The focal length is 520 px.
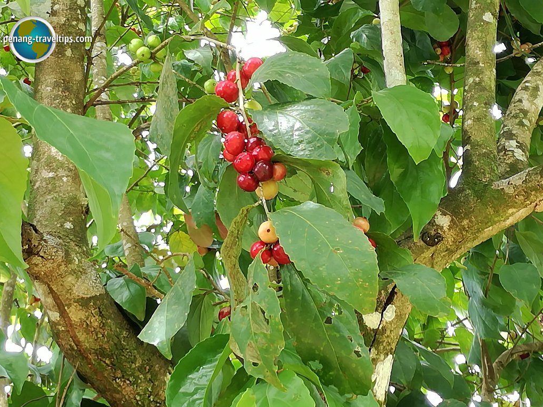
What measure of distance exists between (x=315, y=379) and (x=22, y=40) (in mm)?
792

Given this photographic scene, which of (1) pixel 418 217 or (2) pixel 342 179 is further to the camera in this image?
(1) pixel 418 217

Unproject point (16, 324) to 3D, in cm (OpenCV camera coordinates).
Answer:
(-97, 46, 196)

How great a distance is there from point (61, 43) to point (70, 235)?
1.27ft

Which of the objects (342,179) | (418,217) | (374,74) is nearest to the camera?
(342,179)

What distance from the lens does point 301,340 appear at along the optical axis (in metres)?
0.49

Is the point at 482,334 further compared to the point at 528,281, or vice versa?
the point at 482,334

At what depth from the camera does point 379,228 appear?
2.75 feet

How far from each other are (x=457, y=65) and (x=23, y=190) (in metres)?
0.96

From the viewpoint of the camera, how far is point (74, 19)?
3.12 feet

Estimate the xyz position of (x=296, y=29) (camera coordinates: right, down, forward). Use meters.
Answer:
(0.07, -0.47, 1.40)

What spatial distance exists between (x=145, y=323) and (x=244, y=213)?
363 mm

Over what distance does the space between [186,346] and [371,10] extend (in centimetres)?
75

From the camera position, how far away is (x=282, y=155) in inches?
19.8

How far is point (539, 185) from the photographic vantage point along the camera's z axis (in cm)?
72

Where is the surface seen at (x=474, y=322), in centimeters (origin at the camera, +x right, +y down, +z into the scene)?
(49, 29, 125)

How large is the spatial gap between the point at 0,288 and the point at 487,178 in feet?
7.64

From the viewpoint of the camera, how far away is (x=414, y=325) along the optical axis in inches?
67.9

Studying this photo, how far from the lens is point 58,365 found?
0.96 metres

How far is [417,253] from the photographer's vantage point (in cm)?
72

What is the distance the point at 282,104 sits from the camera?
507mm

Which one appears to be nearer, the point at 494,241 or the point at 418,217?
the point at 418,217

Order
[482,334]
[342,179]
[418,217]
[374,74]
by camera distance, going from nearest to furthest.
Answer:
[342,179], [418,217], [374,74], [482,334]
